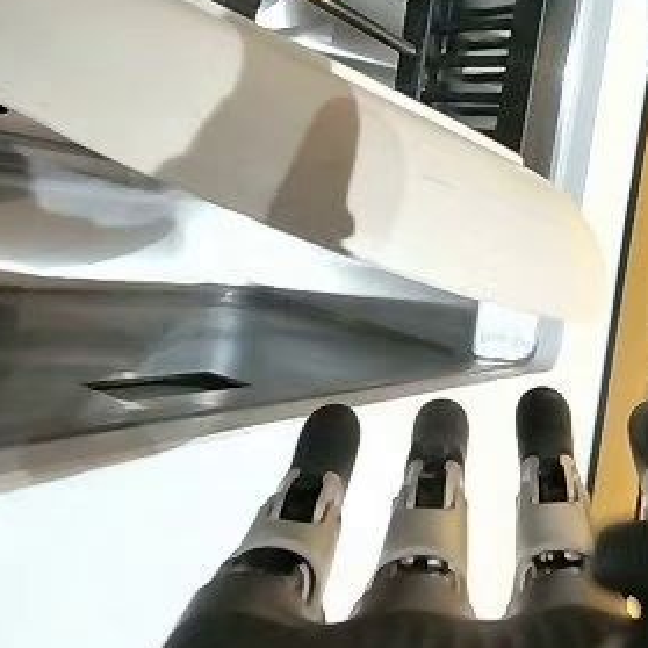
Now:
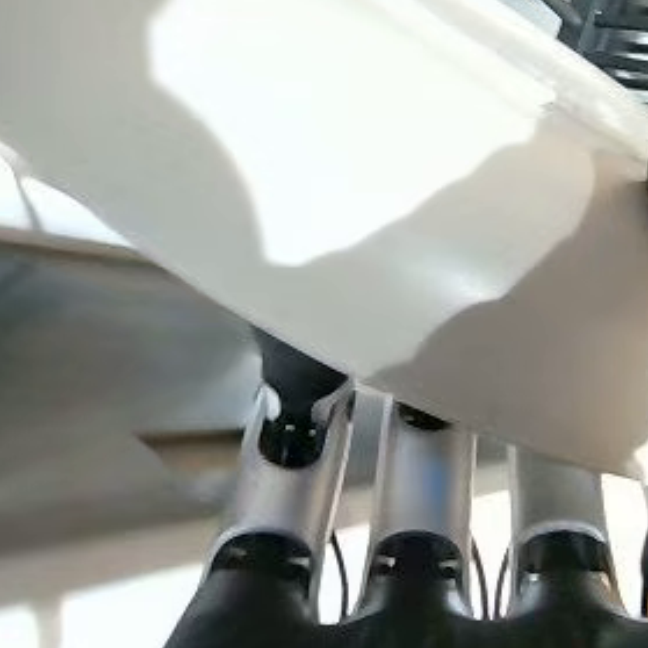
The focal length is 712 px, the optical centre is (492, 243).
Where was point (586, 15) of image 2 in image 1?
out of view
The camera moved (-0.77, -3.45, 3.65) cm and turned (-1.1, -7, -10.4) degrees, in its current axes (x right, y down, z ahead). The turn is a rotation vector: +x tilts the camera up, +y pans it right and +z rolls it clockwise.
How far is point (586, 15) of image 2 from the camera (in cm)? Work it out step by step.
Same point in image 1: out of view, so can't triangulate
Depth by eye: about 36.1 cm
